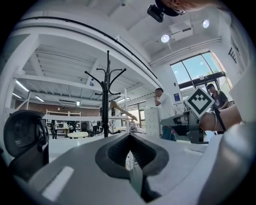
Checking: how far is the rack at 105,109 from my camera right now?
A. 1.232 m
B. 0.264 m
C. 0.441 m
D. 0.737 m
C. 0.441 m
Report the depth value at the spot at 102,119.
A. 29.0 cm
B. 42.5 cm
B. 42.5 cm
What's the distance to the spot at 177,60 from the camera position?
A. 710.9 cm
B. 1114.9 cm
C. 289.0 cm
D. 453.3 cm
C. 289.0 cm
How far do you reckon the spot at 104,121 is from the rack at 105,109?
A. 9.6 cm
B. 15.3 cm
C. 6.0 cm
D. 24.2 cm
A. 9.6 cm
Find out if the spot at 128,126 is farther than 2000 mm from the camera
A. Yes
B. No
B. No
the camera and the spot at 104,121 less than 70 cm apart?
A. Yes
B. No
A. Yes
